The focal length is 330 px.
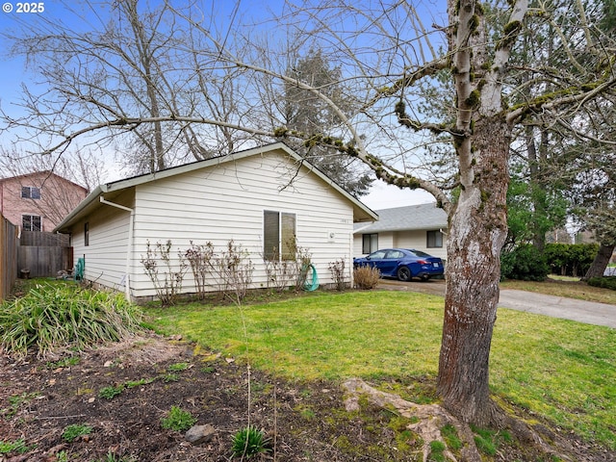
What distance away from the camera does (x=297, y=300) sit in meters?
8.02

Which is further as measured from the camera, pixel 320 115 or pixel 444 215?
pixel 444 215

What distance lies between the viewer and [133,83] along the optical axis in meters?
6.21

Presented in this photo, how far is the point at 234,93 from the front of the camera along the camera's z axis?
4332mm

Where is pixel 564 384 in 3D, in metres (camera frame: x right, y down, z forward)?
(2.67, 1.60, 3.40)

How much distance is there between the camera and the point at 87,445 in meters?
2.04

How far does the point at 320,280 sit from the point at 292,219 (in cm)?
220

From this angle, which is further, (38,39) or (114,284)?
(114,284)

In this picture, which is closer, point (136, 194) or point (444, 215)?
point (136, 194)

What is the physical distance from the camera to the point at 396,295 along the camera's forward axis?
29.8ft

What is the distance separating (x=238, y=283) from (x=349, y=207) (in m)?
4.92

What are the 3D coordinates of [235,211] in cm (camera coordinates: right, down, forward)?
(-191, -52, 860)

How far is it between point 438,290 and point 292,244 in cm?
523

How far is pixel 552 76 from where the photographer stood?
2.81 m

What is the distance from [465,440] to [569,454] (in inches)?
30.6

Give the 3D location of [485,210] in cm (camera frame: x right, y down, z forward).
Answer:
(128, -15, 235)

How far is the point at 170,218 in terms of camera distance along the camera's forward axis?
766 cm

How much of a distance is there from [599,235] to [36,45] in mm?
16665

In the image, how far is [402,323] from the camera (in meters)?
5.54

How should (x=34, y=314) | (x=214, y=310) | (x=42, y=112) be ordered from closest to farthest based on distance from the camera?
(x=42, y=112) → (x=34, y=314) → (x=214, y=310)

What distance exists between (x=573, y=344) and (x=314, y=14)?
5.59 meters

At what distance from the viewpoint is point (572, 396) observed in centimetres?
315

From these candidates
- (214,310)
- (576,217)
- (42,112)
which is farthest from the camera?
(576,217)
